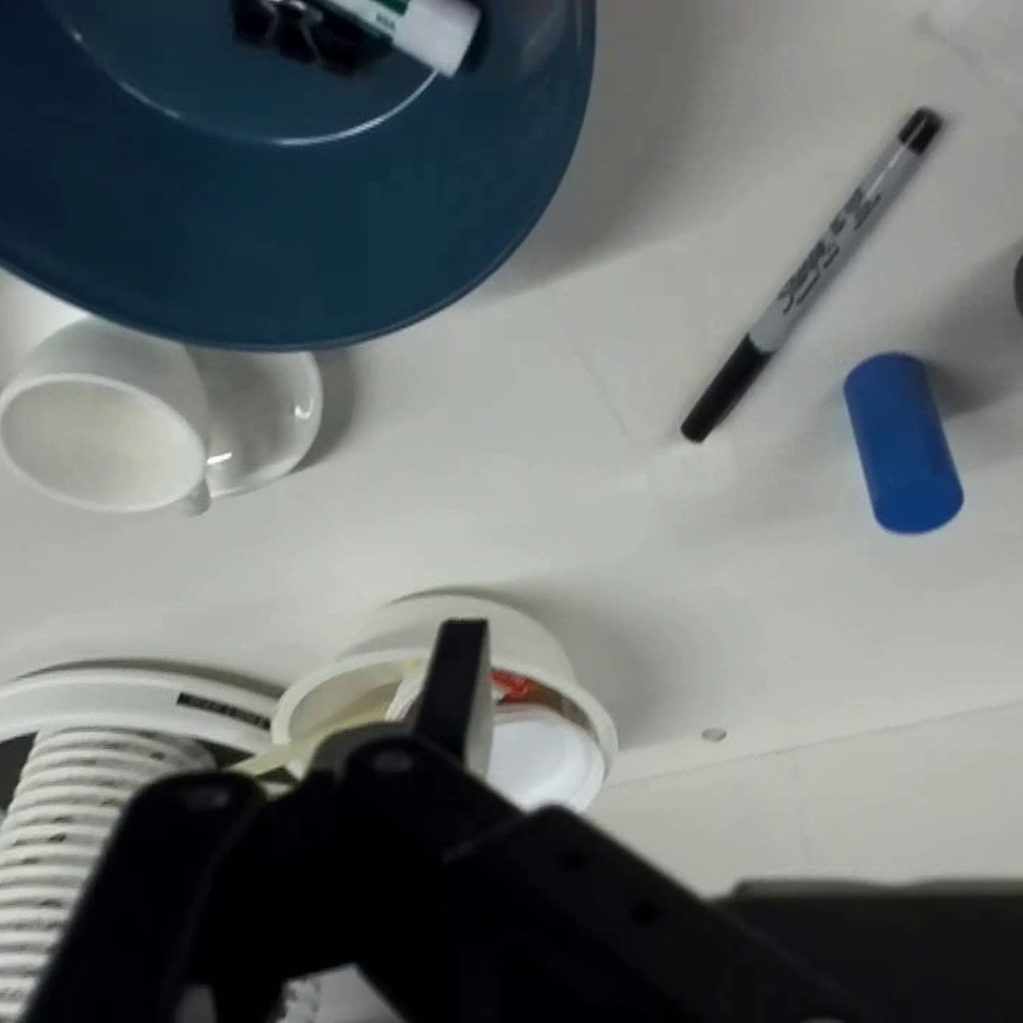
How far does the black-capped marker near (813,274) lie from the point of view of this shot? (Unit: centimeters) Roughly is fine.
The depth is 34 centimeters.
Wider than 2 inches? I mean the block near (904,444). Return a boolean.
false
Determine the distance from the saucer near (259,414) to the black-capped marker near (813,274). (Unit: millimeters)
Around 197 millimeters, point to point.
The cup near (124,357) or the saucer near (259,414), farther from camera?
The more distant is the saucer.
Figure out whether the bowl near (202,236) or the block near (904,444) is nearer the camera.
It's the bowl.
